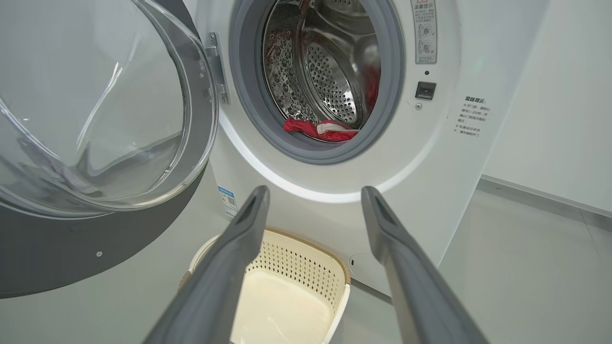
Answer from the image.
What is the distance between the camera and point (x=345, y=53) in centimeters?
67.8
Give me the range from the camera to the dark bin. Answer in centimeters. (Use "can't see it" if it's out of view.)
can't see it
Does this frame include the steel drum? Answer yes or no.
yes
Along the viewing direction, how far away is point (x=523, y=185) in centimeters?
74.7
